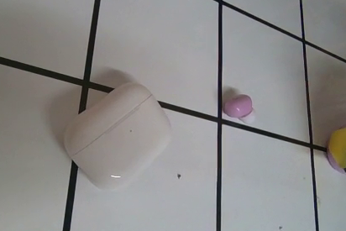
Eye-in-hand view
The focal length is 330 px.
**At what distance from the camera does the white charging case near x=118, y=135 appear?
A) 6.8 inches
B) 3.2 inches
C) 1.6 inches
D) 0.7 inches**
A

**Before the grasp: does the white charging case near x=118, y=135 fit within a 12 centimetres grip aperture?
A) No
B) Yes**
B

